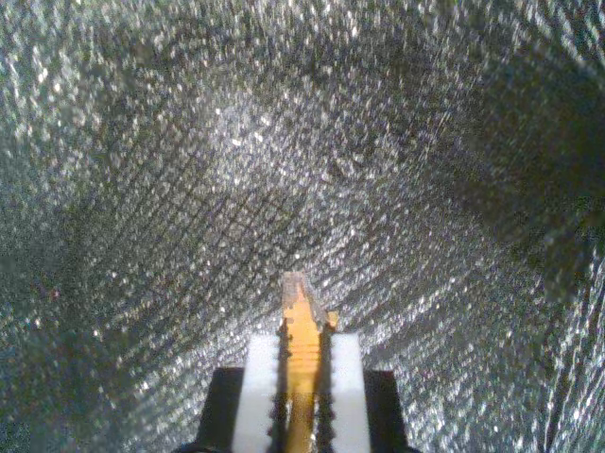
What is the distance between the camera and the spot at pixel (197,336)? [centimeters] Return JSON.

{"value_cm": 31.5}

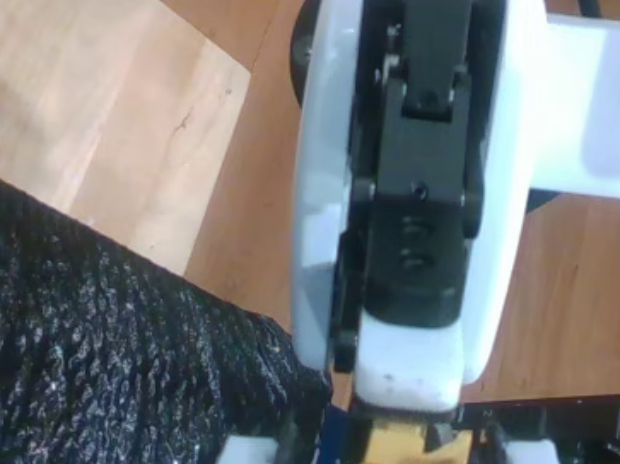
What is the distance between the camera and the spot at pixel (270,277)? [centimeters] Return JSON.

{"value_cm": 174.3}

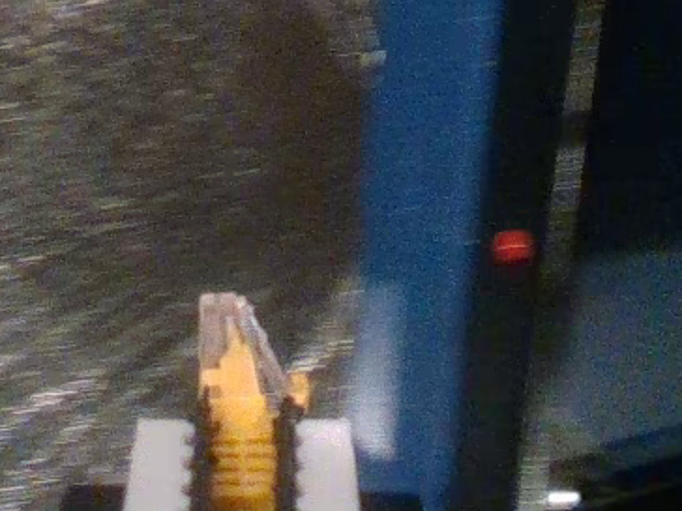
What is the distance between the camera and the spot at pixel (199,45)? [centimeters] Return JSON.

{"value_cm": 31.7}

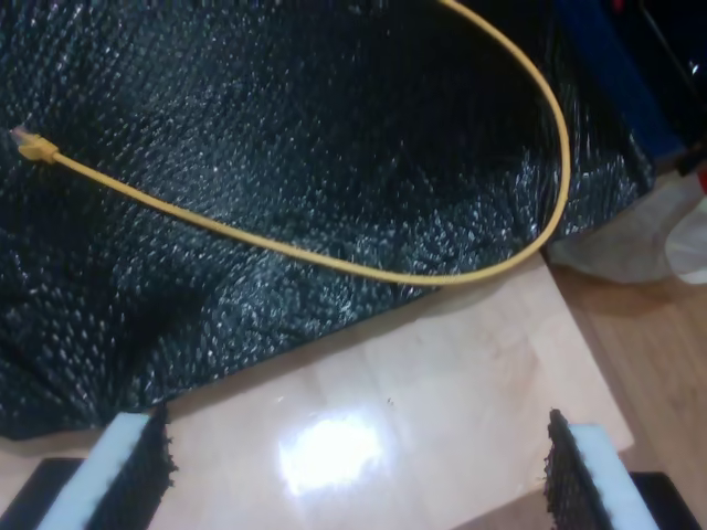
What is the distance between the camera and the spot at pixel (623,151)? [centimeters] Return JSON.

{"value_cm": 54.2}

